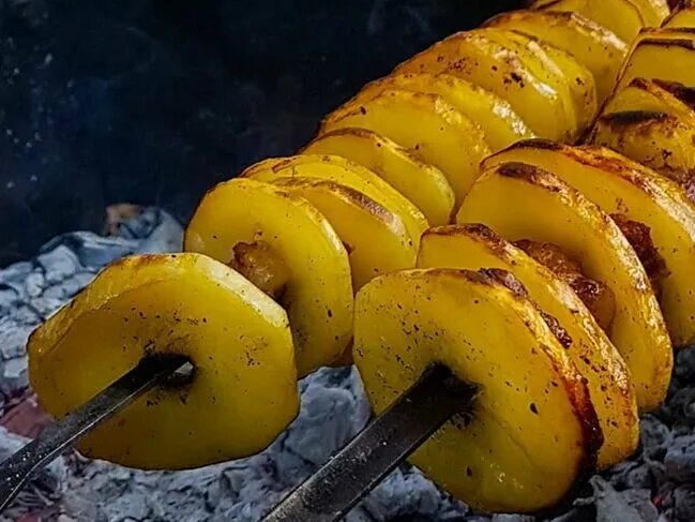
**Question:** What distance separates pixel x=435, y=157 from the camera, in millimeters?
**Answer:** 518

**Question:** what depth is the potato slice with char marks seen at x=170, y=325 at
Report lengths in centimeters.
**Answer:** 42.7

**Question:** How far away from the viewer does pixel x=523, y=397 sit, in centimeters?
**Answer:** 41.1

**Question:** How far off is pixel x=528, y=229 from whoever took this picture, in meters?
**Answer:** 0.459

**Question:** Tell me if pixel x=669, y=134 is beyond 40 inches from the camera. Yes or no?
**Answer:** No

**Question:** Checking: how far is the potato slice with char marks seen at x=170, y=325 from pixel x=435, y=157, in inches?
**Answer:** 4.4

